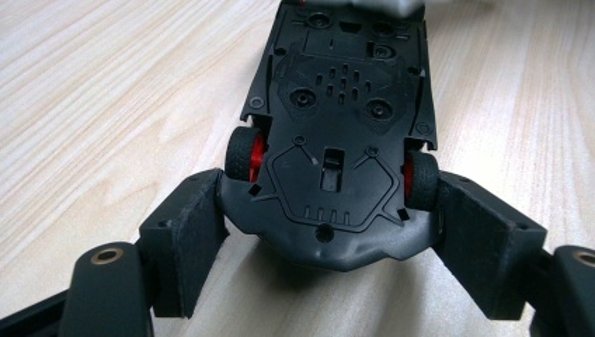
The distance between the camera and the spot at pixel (58,211) comes out to 12.8 cm.
Looking through the camera, the spot at pixel (357,232) is about 7.6 cm away.
Comparing how far the spot at pixel (31,271) and the upturned black plastic toy car near (337,132) are from the camera, the nearer is the upturned black plastic toy car near (337,132).
From the viewpoint of this photo, the spot at pixel (396,93) is 9.8 cm away.
In the depth comparison of the spot at pixel (77,141) and the spot at pixel (70,62), the closer one is the spot at pixel (77,141).
